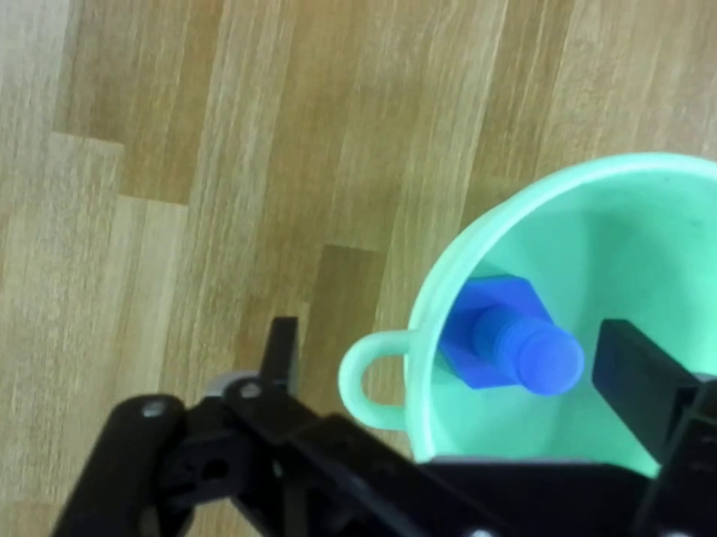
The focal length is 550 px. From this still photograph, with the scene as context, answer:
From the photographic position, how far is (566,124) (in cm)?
23.3

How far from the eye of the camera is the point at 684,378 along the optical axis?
12.8 centimetres

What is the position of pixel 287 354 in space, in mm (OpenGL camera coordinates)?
(-17, -21, -132)

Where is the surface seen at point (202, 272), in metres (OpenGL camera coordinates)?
(-0.065, -0.002, -0.224)

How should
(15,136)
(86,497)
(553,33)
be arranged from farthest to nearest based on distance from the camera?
(553,33) → (15,136) → (86,497)

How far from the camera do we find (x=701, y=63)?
23.7cm

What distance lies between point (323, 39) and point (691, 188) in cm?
14.4

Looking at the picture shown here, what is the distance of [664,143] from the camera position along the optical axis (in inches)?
9.43

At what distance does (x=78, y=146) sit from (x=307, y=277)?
103mm

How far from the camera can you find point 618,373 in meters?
0.149

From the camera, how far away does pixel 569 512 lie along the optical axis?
8.5 cm

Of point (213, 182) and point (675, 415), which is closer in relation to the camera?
point (675, 415)

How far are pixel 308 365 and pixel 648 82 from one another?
7.42 inches

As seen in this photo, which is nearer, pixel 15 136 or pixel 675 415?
pixel 675 415

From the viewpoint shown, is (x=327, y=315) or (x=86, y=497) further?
(x=327, y=315)

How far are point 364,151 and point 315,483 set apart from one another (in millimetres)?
160

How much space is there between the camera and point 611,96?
0.768 ft

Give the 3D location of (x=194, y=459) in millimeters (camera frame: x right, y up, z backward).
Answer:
(-33, -38, -109)

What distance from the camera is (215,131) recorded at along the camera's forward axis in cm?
21.7

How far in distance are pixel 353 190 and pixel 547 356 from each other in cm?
10.4

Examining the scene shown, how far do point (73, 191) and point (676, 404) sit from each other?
21.3 cm

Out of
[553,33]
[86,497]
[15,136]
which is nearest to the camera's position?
[86,497]

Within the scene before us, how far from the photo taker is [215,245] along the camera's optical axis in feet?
0.733
